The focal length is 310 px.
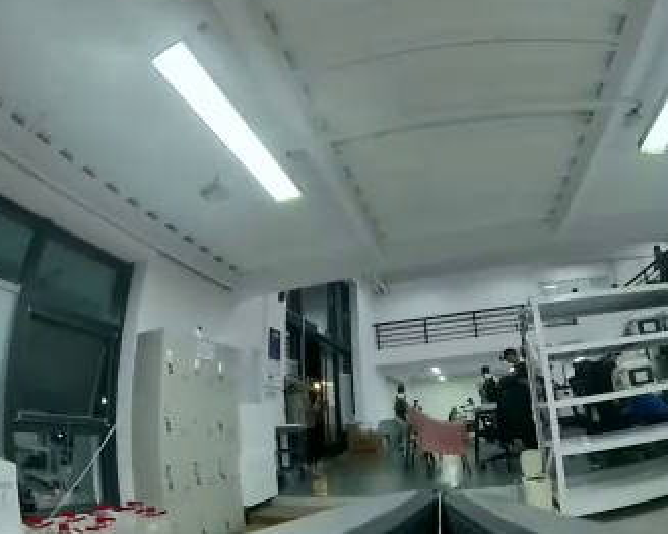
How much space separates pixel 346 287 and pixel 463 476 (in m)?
4.020

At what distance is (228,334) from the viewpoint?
3851mm

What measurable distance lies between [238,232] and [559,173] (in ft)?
10.402

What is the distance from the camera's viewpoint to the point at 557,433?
5.138 feet

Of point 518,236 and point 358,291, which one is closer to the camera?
point 518,236

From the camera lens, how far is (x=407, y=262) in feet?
10.925

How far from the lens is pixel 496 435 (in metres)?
3.130

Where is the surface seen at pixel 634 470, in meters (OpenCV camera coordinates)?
(2.706, 1.818, 1.487)

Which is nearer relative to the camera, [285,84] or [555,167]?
[285,84]

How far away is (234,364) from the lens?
10.310ft

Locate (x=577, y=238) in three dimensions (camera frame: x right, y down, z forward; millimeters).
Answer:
(2602, -454, 2703)

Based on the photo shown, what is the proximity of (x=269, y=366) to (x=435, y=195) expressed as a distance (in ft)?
10.563

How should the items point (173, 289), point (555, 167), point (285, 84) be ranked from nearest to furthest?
1. point (285, 84)
2. point (555, 167)
3. point (173, 289)

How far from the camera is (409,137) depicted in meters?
2.231

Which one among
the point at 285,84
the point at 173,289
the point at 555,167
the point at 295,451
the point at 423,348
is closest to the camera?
the point at 285,84

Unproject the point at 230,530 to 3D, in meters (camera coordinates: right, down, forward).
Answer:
(-1.145, 2.302, 2.247)

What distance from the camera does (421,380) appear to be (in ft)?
17.676

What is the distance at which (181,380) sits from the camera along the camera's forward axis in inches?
99.44

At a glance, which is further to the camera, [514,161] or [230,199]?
[230,199]

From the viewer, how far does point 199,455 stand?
93.43 inches

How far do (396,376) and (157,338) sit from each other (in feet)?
14.352

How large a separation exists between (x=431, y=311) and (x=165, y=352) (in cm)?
437.3

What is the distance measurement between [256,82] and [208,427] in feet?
8.826
